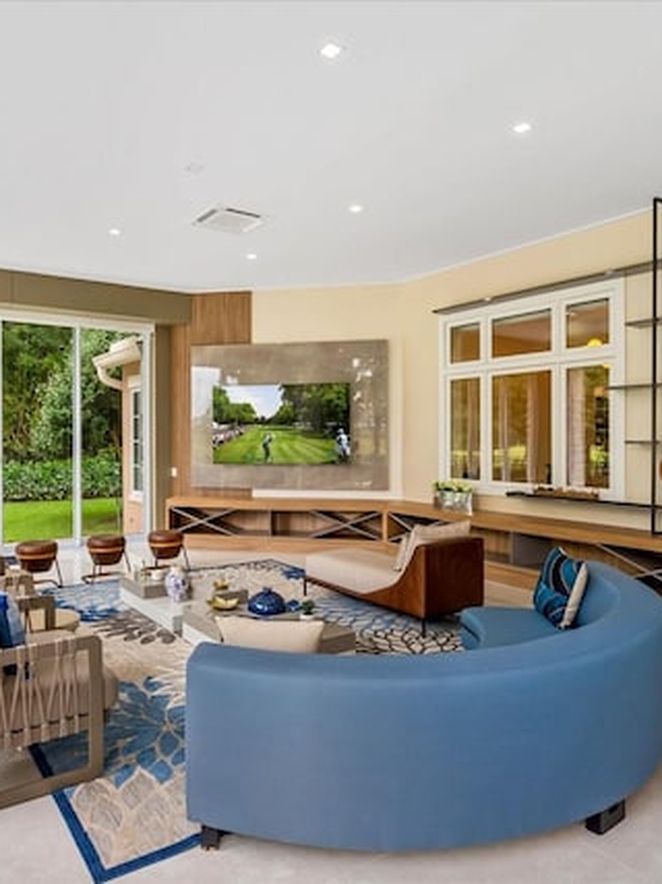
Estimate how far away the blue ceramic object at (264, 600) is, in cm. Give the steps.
Edges: (247, 603), (286, 603)
True size ~ 26.6 cm
Size in pixels = 286 - 247 = 39 px
Focal length ~ 640 px
Distance from the camera = focal length * true size / size in pixels = 640 * 26.6 / 39 = 436.5 cm
